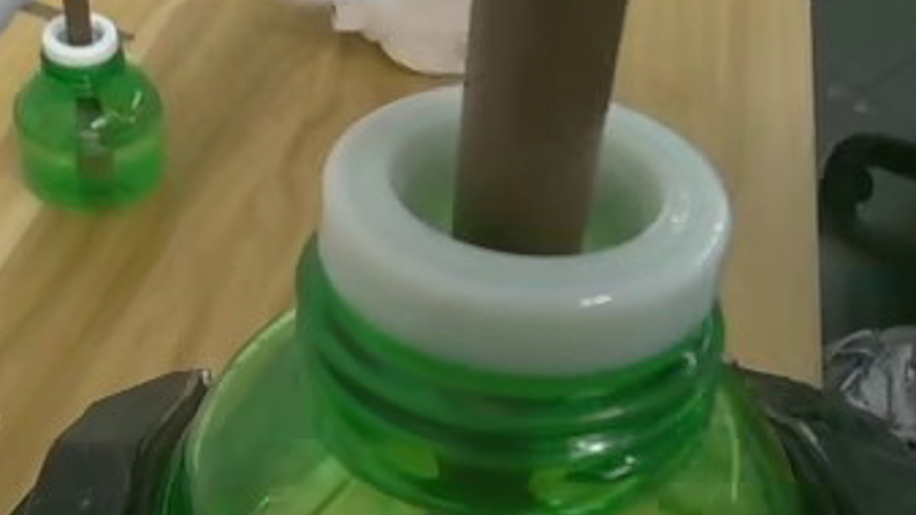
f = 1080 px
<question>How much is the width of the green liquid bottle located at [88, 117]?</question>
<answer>about 44 millimeters</answer>
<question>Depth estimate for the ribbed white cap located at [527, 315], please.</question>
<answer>about 56 millimeters</answer>
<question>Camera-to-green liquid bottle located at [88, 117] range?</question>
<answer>about 321 millimeters</answer>
